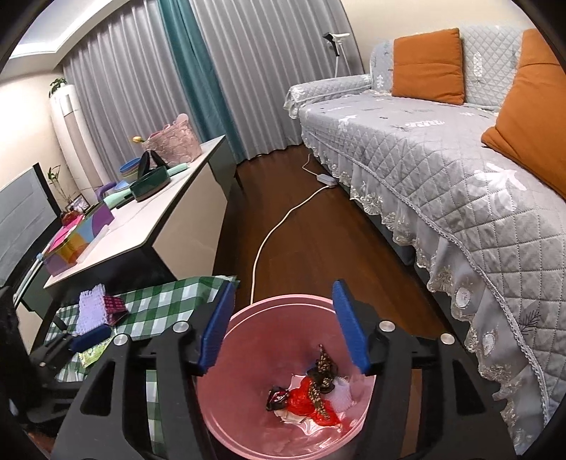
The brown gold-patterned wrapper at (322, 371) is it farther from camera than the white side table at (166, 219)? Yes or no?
No

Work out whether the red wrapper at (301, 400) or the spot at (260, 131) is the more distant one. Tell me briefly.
The spot at (260, 131).

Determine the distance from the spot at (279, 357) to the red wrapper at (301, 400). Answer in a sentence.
The distance is about 3.9 inches.

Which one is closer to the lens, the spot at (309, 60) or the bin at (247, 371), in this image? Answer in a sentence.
The bin at (247, 371) is closer to the camera.

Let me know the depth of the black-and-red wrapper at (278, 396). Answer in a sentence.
The black-and-red wrapper at (278, 396) sits about 13.4 inches away.

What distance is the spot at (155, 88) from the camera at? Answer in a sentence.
The camera is 58.2 inches from the spot at (155, 88).

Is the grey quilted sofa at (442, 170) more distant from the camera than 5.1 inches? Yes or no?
Yes

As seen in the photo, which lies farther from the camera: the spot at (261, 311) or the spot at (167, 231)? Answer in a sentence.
The farther one is the spot at (167, 231).

